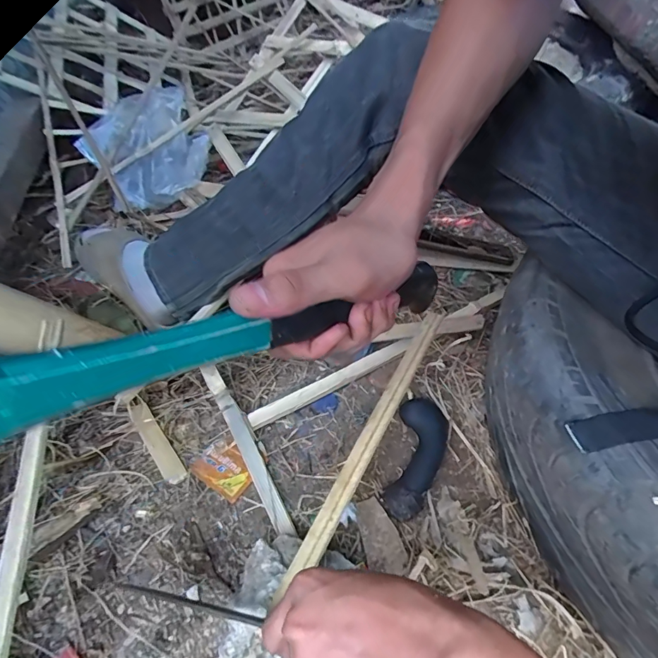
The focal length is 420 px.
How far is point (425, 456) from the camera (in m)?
0.44
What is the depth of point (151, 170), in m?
0.78
